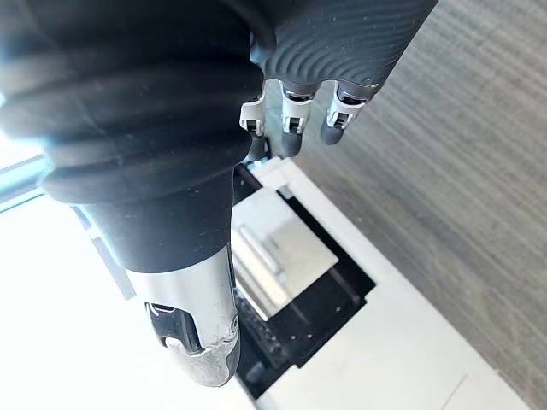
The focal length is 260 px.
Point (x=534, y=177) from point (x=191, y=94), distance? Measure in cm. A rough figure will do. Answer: 83 centimeters.
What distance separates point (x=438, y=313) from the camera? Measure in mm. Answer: 1022 millimeters.
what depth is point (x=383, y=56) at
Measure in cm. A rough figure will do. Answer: 10 centimeters.
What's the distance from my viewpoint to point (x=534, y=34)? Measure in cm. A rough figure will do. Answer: 47 centimeters.
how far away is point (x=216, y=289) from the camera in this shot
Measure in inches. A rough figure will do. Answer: 3 inches.
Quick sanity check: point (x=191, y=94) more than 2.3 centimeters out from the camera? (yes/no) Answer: Yes.
